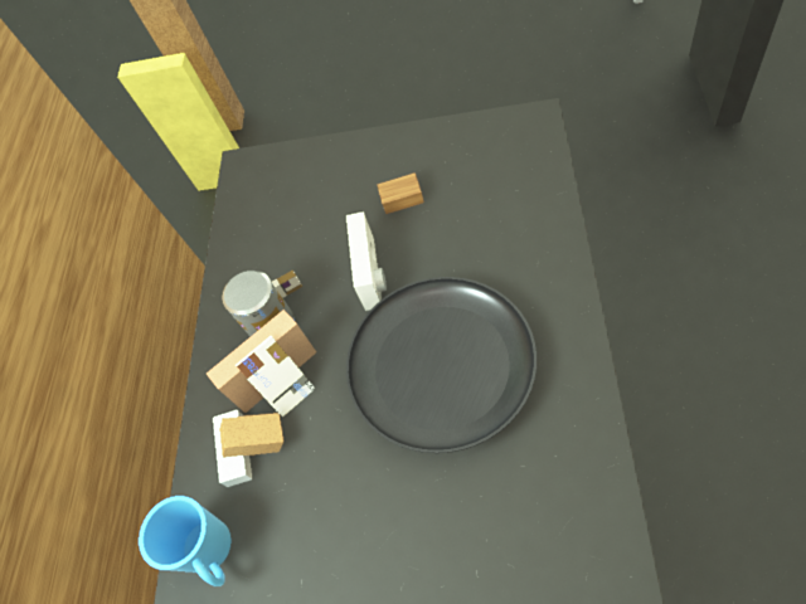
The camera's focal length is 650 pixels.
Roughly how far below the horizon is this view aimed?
58 degrees
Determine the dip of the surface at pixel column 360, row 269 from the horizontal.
0 degrees
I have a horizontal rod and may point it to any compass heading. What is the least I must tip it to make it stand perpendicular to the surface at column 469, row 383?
90 degrees
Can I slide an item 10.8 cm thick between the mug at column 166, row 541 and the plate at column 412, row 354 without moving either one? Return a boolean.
True
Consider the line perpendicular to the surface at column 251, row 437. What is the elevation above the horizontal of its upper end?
59 degrees
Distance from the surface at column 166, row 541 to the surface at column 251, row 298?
33.7 cm
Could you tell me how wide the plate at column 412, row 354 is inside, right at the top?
26.1 cm
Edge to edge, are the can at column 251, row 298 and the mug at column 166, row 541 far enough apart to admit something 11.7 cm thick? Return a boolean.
True
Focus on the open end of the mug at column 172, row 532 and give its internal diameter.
7.6 cm
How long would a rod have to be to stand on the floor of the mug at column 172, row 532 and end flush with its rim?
9.1 cm
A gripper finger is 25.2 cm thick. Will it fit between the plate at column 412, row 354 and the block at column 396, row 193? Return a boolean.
False
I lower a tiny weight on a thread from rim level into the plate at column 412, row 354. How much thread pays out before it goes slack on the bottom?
2.4 cm
